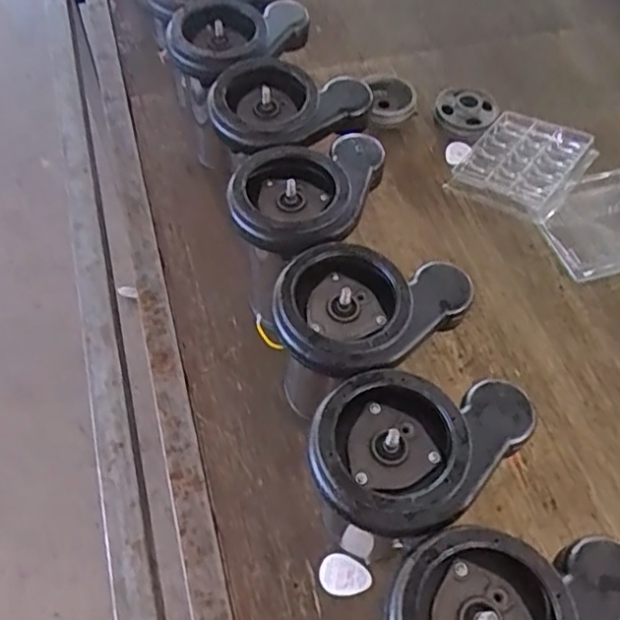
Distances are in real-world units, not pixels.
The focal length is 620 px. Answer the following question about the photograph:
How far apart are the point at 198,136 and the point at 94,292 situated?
0.28 m

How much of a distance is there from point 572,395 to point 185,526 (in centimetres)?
43.3

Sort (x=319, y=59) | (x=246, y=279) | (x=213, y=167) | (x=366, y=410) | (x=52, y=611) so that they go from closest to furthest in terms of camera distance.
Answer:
(x=366, y=410), (x=246, y=279), (x=213, y=167), (x=319, y=59), (x=52, y=611)

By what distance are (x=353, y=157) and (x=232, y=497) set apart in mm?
354

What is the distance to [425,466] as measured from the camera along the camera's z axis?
45.7 cm

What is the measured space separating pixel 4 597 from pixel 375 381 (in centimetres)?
118.5

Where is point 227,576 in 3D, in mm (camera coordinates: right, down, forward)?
(-75, 243, 565)

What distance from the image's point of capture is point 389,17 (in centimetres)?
132.5

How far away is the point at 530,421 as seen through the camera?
1.522 ft

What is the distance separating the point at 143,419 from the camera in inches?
57.77

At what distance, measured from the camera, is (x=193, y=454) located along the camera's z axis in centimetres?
62.2

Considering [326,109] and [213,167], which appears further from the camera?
[213,167]

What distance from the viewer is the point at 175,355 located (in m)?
0.69

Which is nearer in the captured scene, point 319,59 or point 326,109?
point 326,109

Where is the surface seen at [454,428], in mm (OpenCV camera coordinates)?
(104, 86, 447)

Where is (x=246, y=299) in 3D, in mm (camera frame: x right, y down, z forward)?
(-74, -12, 723)

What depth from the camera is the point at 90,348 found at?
26.93 inches

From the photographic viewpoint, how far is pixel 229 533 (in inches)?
23.09

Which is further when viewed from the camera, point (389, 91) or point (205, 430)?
point (389, 91)

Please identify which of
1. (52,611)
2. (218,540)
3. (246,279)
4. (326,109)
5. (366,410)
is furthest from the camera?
(52,611)

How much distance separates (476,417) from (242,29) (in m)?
0.55

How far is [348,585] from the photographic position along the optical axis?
0.56 metres

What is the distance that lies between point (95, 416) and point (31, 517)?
904mm
